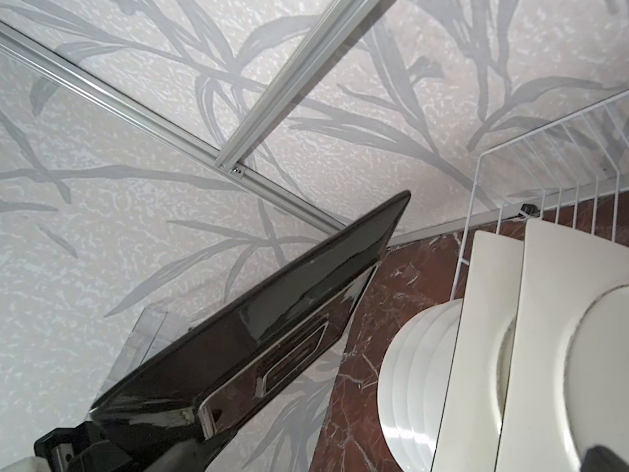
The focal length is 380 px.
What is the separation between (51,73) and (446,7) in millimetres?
696

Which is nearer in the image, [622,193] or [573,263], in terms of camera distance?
[573,263]

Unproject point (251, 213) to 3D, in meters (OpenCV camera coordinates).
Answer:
(-0.130, -0.046, 0.894)

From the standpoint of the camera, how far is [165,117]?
2.687ft

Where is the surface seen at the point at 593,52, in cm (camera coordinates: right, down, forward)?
(28.7, -17.8, 35.2)

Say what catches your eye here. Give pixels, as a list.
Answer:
- black square plate [266, 323]

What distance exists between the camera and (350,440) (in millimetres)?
711

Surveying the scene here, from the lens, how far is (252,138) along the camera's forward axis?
0.685m

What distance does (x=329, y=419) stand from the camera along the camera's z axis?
2.625 ft

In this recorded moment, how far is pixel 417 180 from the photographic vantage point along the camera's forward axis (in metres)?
0.677

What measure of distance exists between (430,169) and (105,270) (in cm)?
59.8

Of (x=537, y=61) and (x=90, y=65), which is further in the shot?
(x=90, y=65)

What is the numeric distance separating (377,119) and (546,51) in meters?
0.254

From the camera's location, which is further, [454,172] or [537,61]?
[454,172]

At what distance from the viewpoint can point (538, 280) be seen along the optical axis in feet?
0.825

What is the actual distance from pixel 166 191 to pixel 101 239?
138 millimetres

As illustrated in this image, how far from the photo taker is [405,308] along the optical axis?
73.1 cm

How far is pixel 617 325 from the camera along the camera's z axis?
0.767 feet
